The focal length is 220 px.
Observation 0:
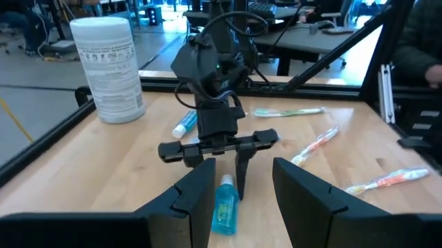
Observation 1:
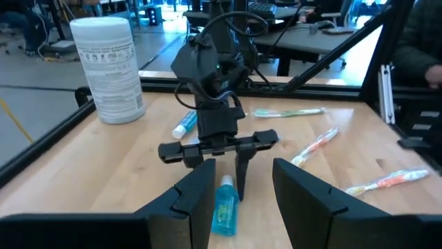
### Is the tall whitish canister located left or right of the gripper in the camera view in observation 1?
Left.

